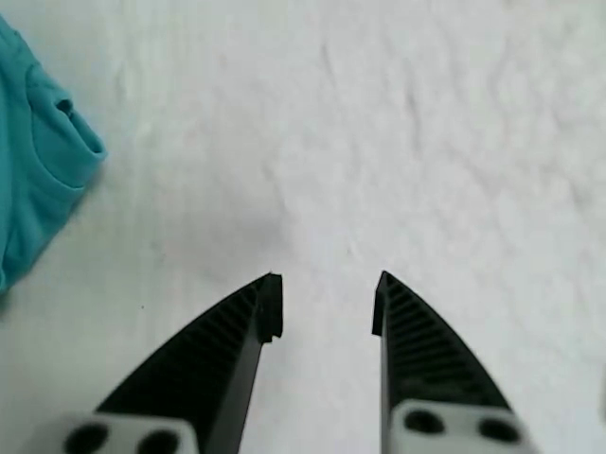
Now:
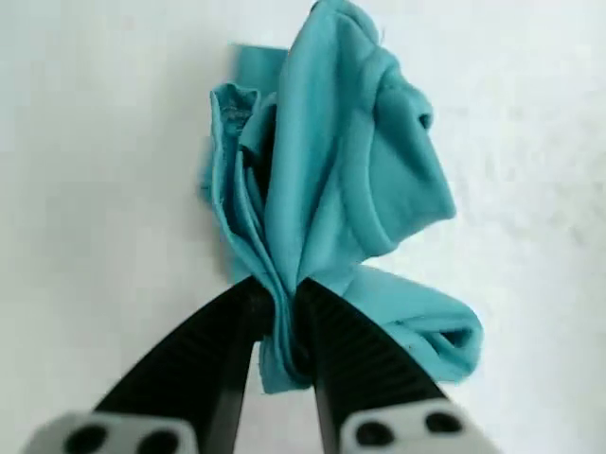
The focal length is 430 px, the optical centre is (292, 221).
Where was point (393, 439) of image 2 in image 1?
on the gripper
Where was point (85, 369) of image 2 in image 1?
out of view
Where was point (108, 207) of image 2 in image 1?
out of view
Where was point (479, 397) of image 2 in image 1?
hidden
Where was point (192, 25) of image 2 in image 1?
out of view
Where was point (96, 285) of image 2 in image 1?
out of view
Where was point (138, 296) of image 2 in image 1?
out of view
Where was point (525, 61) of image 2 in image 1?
out of view
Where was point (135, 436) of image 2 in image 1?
on the gripper
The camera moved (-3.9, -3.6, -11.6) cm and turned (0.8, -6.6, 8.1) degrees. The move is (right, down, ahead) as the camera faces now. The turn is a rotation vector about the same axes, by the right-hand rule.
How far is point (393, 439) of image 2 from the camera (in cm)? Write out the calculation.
In image 1: it moves with the camera, so can't triangulate
Estimated depth ≈ 7.2 cm
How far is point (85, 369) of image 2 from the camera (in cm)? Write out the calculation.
In image 1: out of view, so can't triangulate
Estimated depth ≈ 33.6 cm
